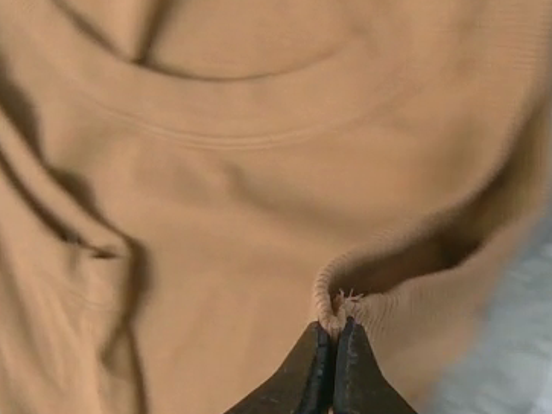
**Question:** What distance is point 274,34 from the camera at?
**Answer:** 20.9 centimetres

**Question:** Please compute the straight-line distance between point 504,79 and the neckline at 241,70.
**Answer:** 8.9 centimetres

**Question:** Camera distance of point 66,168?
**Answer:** 24.6 centimetres

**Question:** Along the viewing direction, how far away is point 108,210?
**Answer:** 24.2 centimetres

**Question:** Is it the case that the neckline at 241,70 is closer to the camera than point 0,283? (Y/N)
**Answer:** Y

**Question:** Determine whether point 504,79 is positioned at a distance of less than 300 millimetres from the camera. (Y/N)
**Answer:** Y

